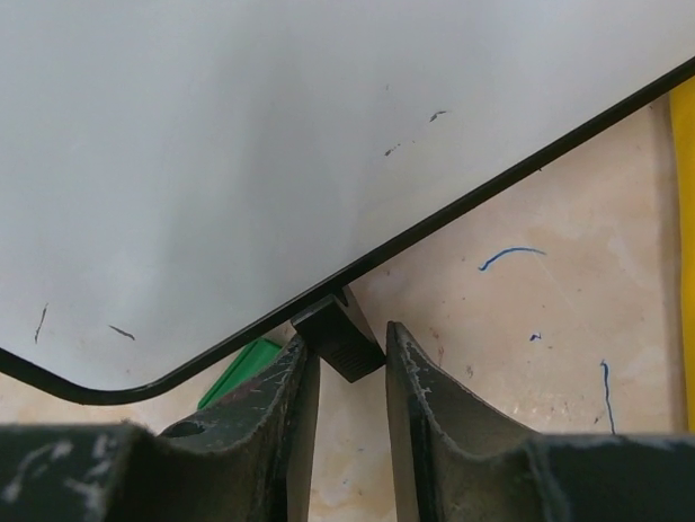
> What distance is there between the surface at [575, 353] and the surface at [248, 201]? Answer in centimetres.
~11.0 cm.
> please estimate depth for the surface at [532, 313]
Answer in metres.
~0.153 m.
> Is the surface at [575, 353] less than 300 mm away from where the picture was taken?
Yep.
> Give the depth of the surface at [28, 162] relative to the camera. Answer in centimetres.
~9.1 cm.
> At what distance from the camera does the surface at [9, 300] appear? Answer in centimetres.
~10.9 cm.
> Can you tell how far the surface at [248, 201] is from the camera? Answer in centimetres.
~11.0 cm.
